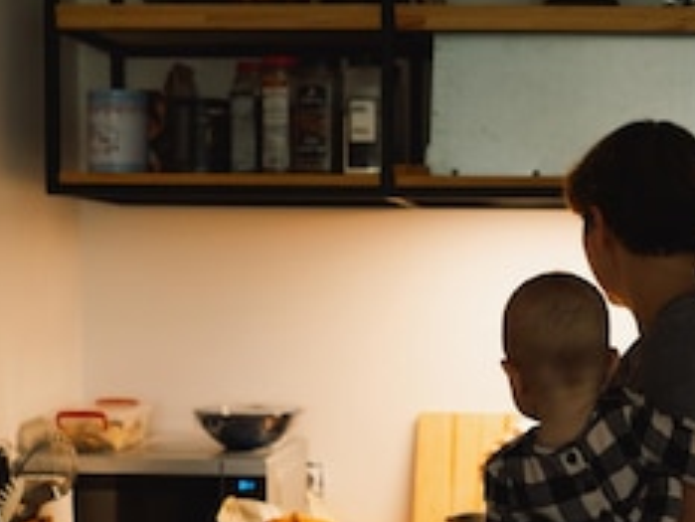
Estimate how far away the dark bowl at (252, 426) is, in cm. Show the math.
Endpoints: (194, 416), (297, 414)
Real size ≈ 18.6 cm
Size in pixels = √((297 − 194)² + (416 − 414)²) = 103 px
Focal length ≈ 1550 px
Distance = focal length × real size ÷ size in pixels = 1550 × 18.6 ÷ 103 = 279.9 cm
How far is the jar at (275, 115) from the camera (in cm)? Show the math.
Endpoints: (275, 57), (274, 173)
Real size ≈ 20.1 cm
Size in pixels = √((275 − 274)² + (173 − 57)²) = 116 px
Distance = focal length × real size ÷ size in pixels = 1550 × 20.1 ÷ 116 = 268.6 cm
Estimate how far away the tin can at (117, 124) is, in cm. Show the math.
Endpoints: (117, 88), (117, 173)
Real size ≈ 14.8 cm
Size in pixels = 173 − 88 = 85 px
Distance = focal length × real size ÷ size in pixels = 1550 × 14.8 ÷ 85 = 269.9 cm
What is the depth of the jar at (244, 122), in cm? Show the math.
Endpoints: (243, 59), (245, 173)
Real size ≈ 20.1 cm
Size in pixels = √((245 − 243)² + (173 − 59)²) = 114 px
Distance = focal length × real size ÷ size in pixels = 1550 × 20.1 ÷ 114 = 273.3 cm
